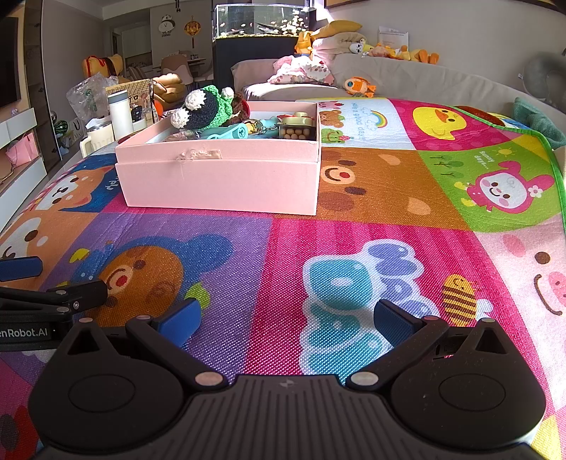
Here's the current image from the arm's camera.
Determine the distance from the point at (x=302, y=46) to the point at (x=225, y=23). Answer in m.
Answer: 0.732 m
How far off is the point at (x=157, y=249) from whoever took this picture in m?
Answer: 0.194 m
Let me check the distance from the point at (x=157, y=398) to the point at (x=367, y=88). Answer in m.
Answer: 1.604 m
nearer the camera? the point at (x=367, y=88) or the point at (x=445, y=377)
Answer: the point at (x=445, y=377)
